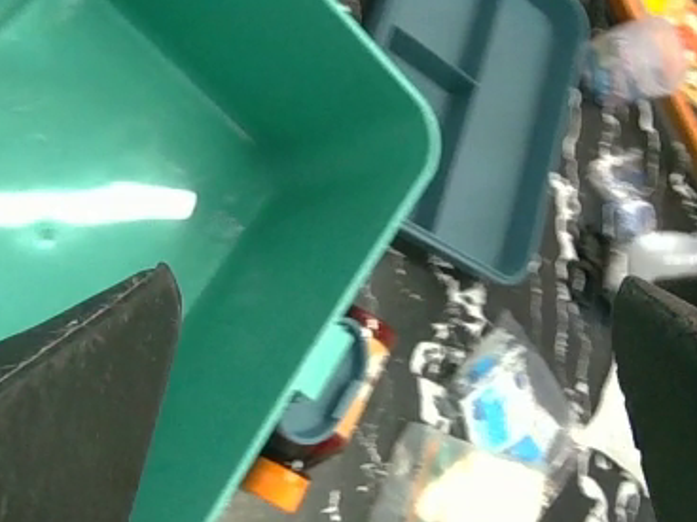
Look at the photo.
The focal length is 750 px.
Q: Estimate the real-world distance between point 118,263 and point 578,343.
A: 32.7cm
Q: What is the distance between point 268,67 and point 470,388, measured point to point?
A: 23.0cm
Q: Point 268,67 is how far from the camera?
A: 32.5cm
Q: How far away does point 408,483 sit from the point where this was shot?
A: 42.4cm
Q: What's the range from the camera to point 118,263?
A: 34.6cm
